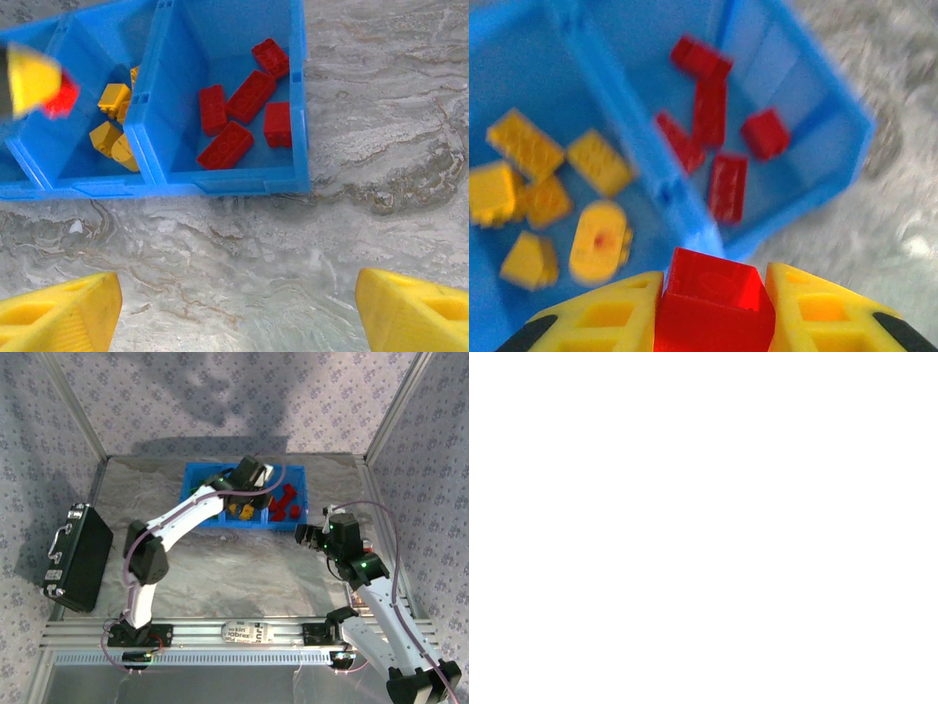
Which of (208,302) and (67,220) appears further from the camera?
(67,220)

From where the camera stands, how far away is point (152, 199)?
35.8 centimetres

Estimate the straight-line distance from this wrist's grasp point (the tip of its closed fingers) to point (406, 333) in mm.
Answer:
47

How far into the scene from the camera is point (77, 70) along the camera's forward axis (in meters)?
0.376

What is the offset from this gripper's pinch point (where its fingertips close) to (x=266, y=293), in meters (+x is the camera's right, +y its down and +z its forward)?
(0.029, 0.077, 0.182)

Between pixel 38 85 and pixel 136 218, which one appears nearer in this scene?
pixel 38 85

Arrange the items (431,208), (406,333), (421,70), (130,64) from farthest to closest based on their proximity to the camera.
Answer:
(130,64), (421,70), (431,208), (406,333)

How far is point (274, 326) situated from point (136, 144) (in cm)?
21.1

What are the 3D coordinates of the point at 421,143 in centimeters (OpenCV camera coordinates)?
(19.1, -3.3, 29.1)

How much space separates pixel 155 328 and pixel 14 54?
0.265 meters

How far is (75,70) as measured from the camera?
0.374 m

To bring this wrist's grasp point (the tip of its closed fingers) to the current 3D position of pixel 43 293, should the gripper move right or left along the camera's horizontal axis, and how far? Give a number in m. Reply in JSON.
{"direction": "left", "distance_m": 0.052}

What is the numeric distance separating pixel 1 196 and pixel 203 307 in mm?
319

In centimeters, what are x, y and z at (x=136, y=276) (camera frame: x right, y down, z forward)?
(-11.1, 11.2, 32.1)

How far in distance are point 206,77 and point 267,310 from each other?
30.4 centimetres

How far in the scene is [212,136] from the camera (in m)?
0.361

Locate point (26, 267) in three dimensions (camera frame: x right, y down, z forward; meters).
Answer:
(-0.272, 0.119, 0.369)

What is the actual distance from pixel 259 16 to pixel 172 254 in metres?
0.303

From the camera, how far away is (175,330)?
0.935ft

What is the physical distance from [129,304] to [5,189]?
8.74 inches

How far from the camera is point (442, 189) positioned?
0.880ft

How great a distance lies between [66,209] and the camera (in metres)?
0.390

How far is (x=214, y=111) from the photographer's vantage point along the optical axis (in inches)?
13.96

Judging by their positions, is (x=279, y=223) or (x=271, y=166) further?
(x=271, y=166)

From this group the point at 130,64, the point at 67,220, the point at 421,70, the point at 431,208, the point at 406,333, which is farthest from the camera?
the point at 130,64

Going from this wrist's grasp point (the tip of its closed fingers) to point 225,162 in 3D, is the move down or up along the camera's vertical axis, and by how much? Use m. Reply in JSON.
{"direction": "up", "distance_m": 0.051}

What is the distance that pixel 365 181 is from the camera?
0.292m
